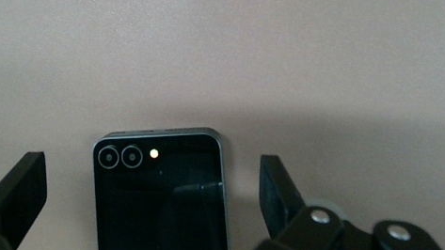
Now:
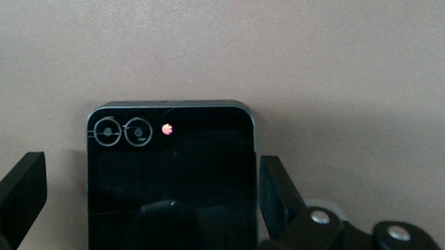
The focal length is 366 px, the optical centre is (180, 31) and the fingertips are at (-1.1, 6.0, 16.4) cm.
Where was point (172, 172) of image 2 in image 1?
[161, 184]
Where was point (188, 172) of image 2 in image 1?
[175, 184]
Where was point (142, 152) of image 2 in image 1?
[135, 172]
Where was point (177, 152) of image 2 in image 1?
[162, 171]
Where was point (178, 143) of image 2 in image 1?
[163, 164]
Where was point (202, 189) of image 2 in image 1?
[186, 197]
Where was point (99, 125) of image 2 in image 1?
[102, 152]
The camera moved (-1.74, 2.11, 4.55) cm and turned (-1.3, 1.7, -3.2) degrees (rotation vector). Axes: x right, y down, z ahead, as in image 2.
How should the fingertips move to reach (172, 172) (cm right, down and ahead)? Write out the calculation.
In image 1: (161, 184)
Lens distortion: small
Corrected for the turn = (161, 184) rotated by (1.3, -1.7, 3.2) degrees = (142, 173)
Parallax in x = 142 - 172 = -30 px
Pixels from centre = 142 - 180 = -38 px
Depth = (focal length × move right - pixels from centre × move ahead) / parallax = (366 × (-1.74) - (-38) × 4.55) / (-30) = (-636.84 - (-172.9)) / (-30) = -463.94 / (-30) = 15.5 cm
Right of the camera = (x - centre x) × depth / focal length = (172 - 180) × 15.5 / 366 = -0.3 cm
Down from the camera = (y - centre y) × depth / focal length = (172 - 31) × 15.5 / 366 = 6.0 cm
From the fingertips = (right, down, depth) - fingertips = (-0.3, 6.0, 15.5) - (-1.1, 6.0, 16.4) = (0.8, 0.0, -0.9) cm
Is that point where the fingertips would close? yes
